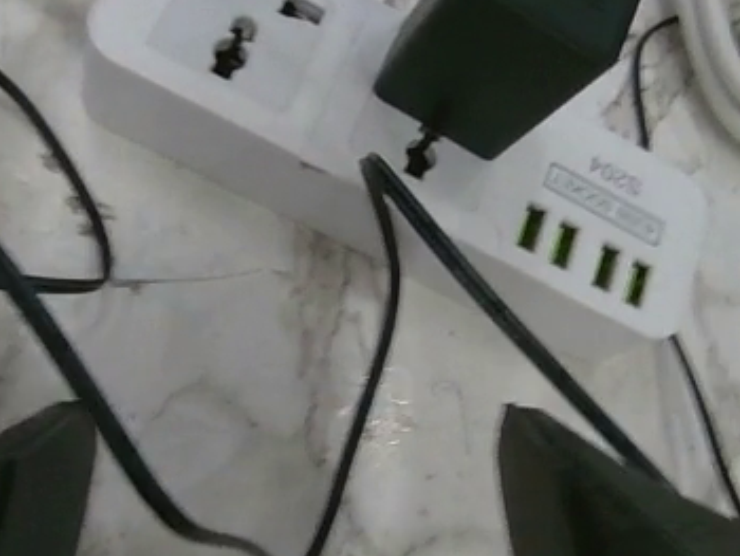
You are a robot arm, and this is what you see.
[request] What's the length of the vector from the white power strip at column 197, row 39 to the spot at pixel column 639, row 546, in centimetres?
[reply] Approximately 15 centimetres.
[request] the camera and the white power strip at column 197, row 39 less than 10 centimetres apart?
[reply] no
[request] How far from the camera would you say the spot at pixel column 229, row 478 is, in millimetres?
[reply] Close to 192 millimetres.
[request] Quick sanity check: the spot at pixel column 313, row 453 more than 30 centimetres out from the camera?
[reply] no
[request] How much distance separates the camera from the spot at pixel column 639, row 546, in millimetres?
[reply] 84 millimetres or so.
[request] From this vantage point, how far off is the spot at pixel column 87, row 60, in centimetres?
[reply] It's 18 centimetres away.
